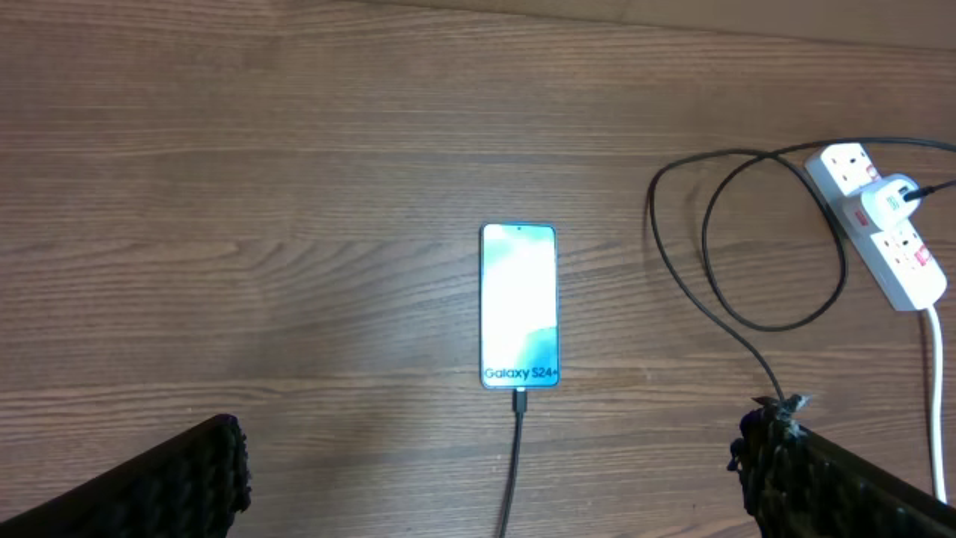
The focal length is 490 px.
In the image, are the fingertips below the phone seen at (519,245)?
yes
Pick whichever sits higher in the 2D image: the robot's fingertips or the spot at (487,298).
the spot at (487,298)
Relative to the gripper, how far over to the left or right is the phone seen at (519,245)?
3.9cm right
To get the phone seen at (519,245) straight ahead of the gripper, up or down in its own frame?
down
